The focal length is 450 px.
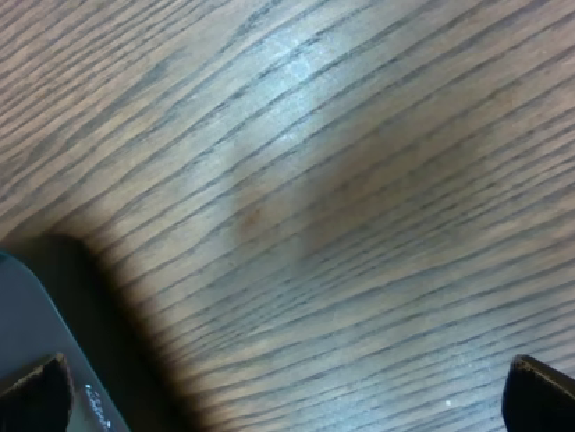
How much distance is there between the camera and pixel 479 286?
18.4cm

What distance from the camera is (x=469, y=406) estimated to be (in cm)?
19.8

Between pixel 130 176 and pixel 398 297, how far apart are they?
0.406 feet

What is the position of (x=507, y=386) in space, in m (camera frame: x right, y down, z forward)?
(0.046, 0.036, 0.095)

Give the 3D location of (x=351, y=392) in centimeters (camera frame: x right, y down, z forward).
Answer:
(2.9, 7.9, 20.3)

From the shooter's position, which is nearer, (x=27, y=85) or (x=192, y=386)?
(x=27, y=85)

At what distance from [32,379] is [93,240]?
125 mm

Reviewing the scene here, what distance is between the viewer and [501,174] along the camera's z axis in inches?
6.80

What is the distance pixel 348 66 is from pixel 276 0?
0.036 m

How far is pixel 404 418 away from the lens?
203 mm

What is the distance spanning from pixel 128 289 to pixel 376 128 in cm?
12.8

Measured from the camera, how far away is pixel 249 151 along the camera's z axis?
18.2 cm

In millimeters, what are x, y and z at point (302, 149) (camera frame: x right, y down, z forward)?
(6, -26, 179)

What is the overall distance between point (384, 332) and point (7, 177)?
7.00 inches

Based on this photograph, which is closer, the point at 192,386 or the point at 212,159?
the point at 212,159

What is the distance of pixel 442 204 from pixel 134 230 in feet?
0.423

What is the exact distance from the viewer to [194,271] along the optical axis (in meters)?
0.197

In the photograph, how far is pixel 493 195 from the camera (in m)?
0.175

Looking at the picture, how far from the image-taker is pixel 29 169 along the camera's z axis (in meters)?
0.194

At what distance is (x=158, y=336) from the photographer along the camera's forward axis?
0.680 ft

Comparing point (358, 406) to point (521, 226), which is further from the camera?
point (358, 406)
